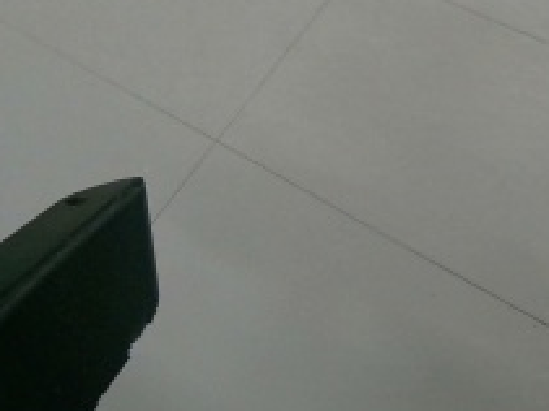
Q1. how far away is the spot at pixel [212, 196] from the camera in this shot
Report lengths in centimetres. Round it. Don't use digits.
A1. Twenty centimetres.

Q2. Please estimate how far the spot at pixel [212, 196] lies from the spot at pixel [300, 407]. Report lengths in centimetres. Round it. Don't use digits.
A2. Seven centimetres.

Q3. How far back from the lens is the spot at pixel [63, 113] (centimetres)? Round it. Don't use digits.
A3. Twenty-two centimetres.

